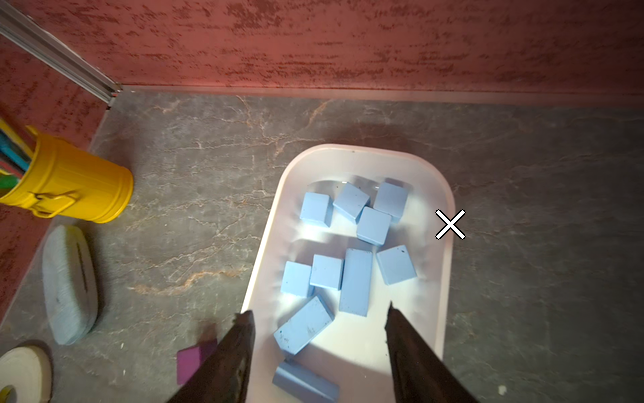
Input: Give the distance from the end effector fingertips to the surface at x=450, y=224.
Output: 0.15 m
